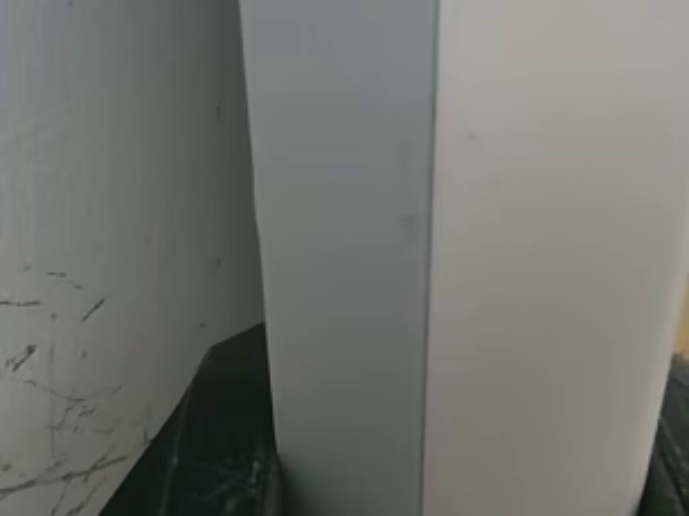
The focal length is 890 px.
The surface at 95,116 is how far from the camera? In cm, please.
The depth is 8 cm.
What's the depth to the surface at 1,505? In cm, please.
The camera is 9 cm from the surface at 1,505.
farther from camera: the surface at 264,494 or the surface at 109,314?
I think the surface at 109,314.
What's the 3D distance the surface at 95,116 to the surface at 318,490? In cm, please.
4 cm or so.
